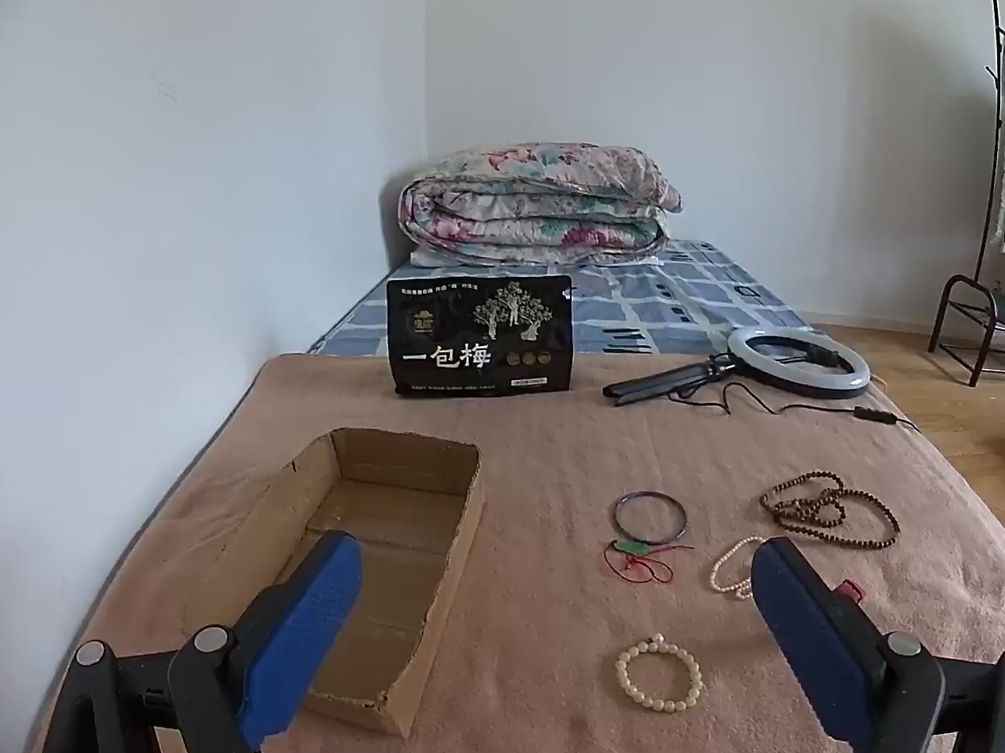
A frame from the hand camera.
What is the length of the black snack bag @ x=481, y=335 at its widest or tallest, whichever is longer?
about 23.2 cm
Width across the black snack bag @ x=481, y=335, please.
about 15.3 cm
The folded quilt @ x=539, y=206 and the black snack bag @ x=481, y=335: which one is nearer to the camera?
the black snack bag
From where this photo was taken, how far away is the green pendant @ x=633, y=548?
about 40.0 cm
